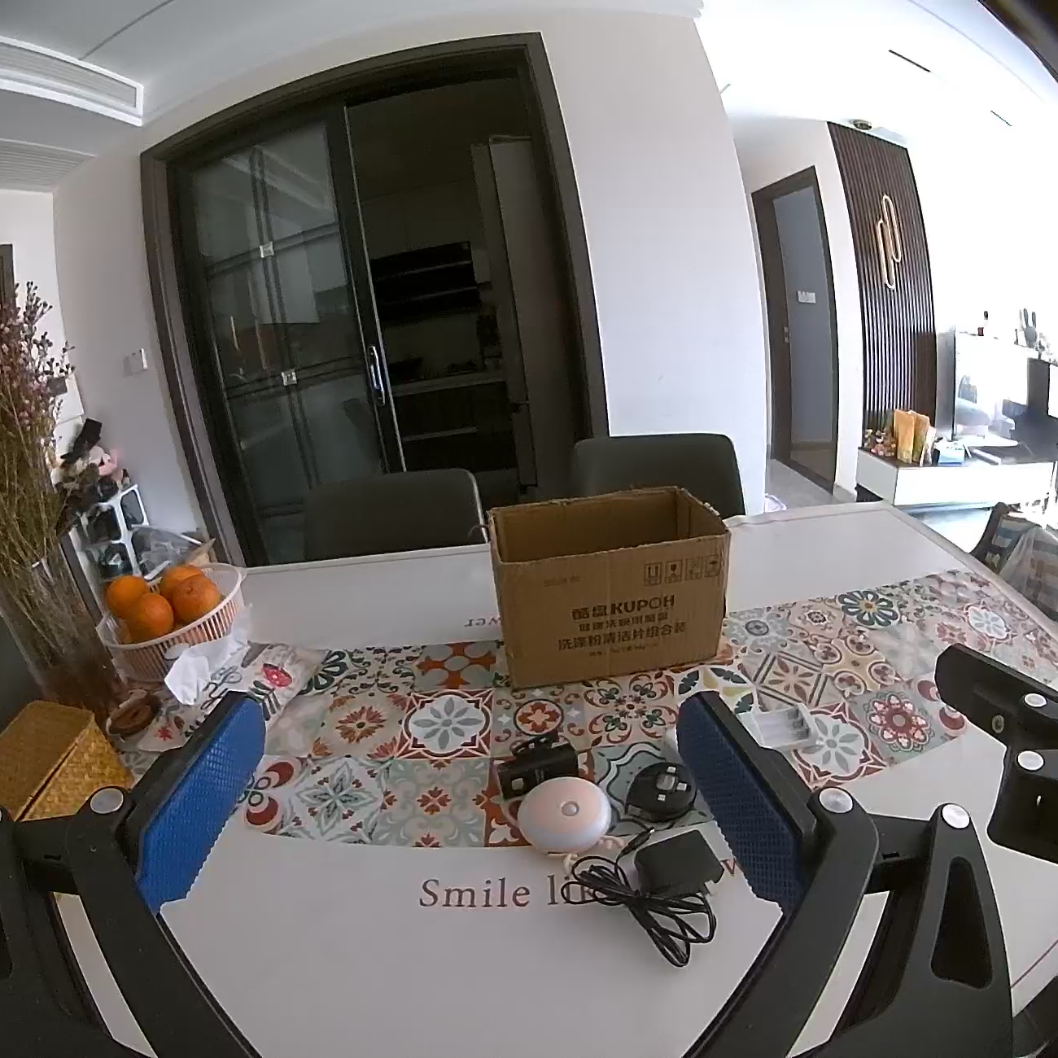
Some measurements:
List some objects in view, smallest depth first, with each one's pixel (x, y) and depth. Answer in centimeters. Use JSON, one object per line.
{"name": "black power adapter", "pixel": [683, 864], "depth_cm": 26.9}
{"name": "pink round device", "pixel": [560, 815], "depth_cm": 32.6}
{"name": "black plastic device", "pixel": [661, 792], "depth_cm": 33.1}
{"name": "black plastic device", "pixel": [537, 759], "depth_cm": 38.8}
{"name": "brown cardboard box", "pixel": [622, 583], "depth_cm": 44.8}
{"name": "orange fruit", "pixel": [151, 616], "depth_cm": 56.7}
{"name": "white fruit basket", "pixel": [149, 661], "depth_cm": 56.9}
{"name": "orange fruit", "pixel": [193, 598], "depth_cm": 60.8}
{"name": "orange fruit", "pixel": [122, 592], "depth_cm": 63.7}
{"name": "dark chair", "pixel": [418, 510], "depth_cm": 92.9}
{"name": "dark chair", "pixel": [706, 465], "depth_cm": 94.7}

